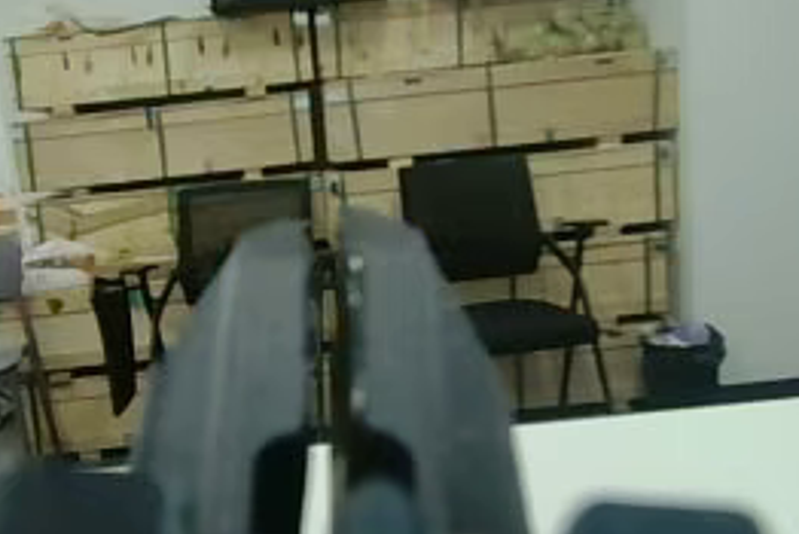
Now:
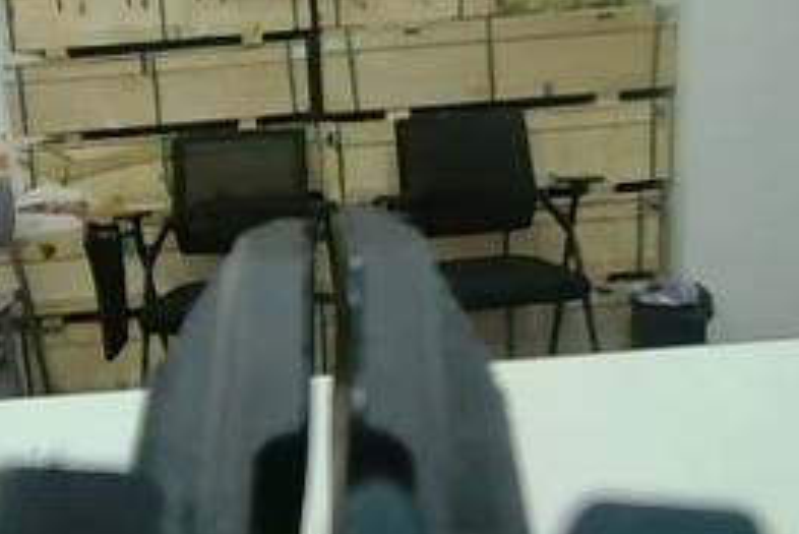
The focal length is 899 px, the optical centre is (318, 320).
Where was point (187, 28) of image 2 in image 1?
[191, 83]
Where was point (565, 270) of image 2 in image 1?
[573, 313]
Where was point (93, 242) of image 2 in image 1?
[99, 296]
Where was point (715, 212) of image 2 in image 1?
[721, 252]
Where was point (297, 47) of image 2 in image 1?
[300, 98]
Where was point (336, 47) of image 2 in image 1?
[339, 98]
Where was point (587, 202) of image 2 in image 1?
[592, 245]
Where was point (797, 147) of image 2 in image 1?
out of view
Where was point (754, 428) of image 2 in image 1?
[769, 497]
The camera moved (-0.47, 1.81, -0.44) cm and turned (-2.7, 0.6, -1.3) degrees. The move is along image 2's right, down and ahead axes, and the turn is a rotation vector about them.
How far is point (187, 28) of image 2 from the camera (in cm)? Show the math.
Same point in image 1: (191, 83)
Lens distortion: small
With the camera's turn undone = (191, 83) rotated by (2.7, -0.6, 1.3) degrees = (186, 34)
Disparity in y = 34 - 28 = 6 px, too small to triangulate
Depth ≈ 269.3 cm
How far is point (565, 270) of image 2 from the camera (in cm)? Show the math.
Same point in image 1: (573, 313)
Lens distortion: small
With the camera's turn undone = (573, 313) rotated by (2.7, -0.6, 1.3) degrees = (564, 276)
Disparity in y = 276 - 270 = 6 px, too small to triangulate
Depth ≈ 247.5 cm
